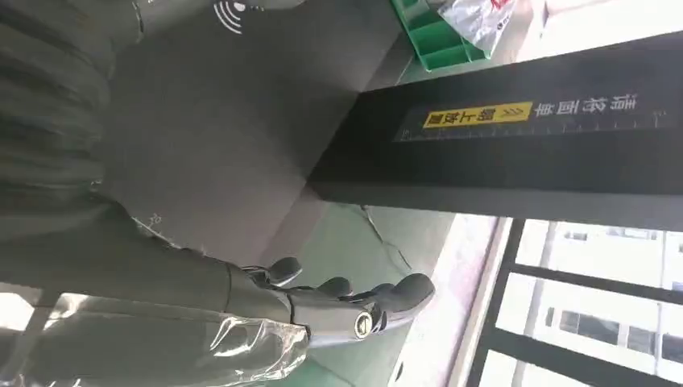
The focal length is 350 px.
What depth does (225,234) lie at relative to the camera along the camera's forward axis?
12.39 inches

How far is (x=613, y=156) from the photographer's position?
0.21 metres

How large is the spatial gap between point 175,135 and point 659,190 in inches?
12.62

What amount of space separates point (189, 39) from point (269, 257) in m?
0.21

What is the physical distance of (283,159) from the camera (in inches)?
14.11

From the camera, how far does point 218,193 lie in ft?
1.01

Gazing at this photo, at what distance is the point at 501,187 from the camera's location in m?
0.25

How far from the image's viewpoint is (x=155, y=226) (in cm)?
27.0

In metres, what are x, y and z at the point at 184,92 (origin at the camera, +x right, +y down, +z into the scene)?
(-0.126, -0.083, 0.277)

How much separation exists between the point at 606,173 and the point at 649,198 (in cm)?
2.6

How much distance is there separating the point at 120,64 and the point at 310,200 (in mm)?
216

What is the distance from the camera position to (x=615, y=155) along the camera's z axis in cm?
21.3

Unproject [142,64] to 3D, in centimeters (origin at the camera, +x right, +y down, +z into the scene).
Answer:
(-14.6, -9.7, 25.3)

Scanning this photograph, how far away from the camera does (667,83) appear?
0.22 metres

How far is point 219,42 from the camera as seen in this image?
0.30m

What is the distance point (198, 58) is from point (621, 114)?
313mm

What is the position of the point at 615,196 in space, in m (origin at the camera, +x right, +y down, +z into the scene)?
(0.160, 0.000, 0.201)

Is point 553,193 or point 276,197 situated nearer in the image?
point 553,193

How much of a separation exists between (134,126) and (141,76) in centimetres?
3.8

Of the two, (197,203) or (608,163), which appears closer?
(608,163)
